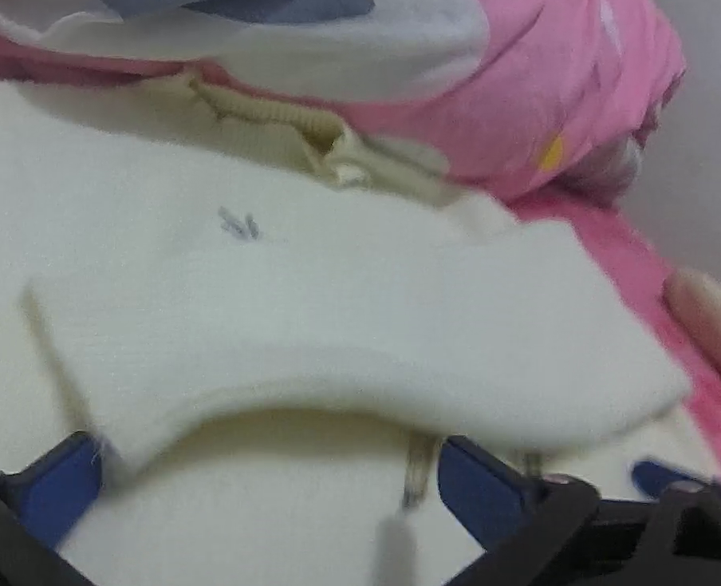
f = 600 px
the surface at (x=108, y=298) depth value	18.0 centimetres
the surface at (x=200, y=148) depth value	32.7 centimetres
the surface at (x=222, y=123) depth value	36.3 centimetres
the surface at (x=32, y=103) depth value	27.4 centimetres
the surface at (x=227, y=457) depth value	16.0 centimetres
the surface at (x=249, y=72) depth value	32.8 centimetres
